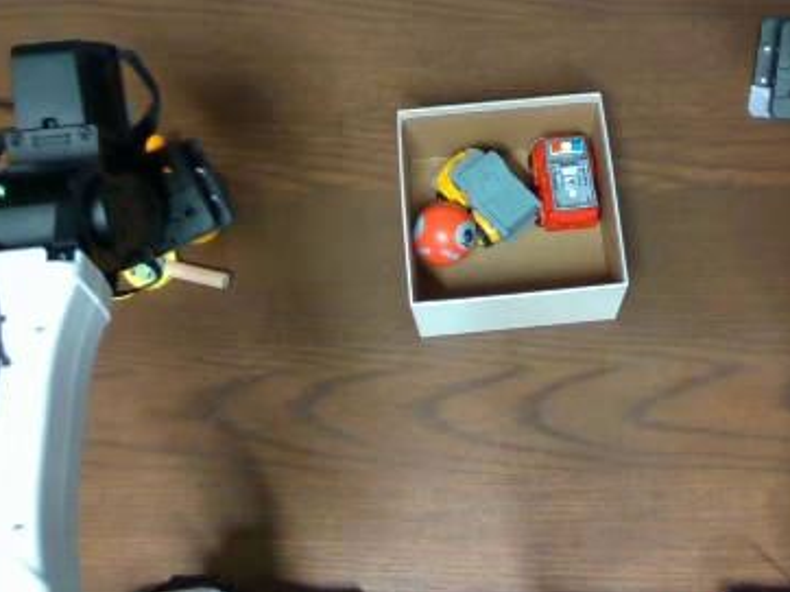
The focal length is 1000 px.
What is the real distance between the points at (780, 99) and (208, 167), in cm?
39.6
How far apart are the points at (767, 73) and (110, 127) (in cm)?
43.2
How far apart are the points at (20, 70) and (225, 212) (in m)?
0.185
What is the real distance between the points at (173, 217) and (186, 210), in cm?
1.0
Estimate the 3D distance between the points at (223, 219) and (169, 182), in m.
0.046
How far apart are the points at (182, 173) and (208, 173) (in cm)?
2.5
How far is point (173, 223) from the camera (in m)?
0.675
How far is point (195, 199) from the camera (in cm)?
67.5
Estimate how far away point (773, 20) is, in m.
0.686
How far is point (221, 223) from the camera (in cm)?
69.8
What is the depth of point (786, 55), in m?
0.670
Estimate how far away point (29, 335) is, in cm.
45.7
